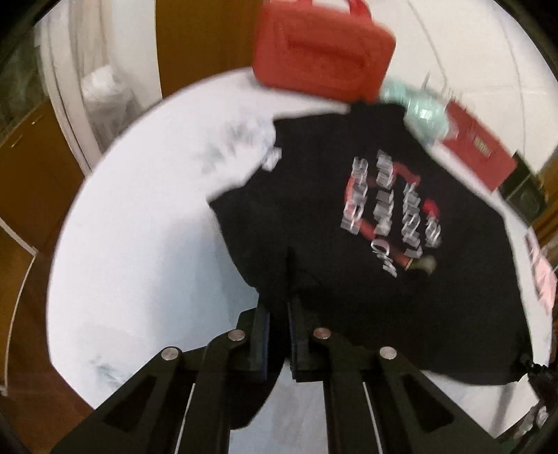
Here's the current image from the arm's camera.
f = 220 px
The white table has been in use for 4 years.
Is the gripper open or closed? The gripper is closed on some fabric.
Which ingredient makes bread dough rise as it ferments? Yeast
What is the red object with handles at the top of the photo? It looks like a red bag.
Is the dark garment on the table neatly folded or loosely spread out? It is loosely spread out.
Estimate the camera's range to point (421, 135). 16.3 inches
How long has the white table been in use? The white table has been in use for 4 years.
